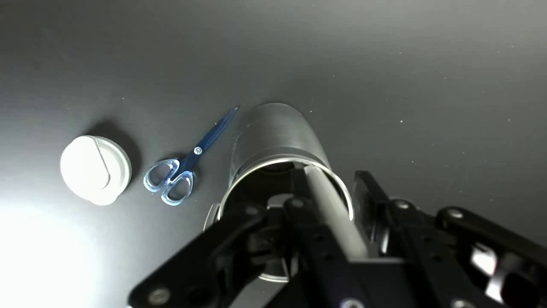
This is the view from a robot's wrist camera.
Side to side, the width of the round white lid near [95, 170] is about nine centimetres.
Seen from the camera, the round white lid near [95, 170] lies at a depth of forty-one centimetres.
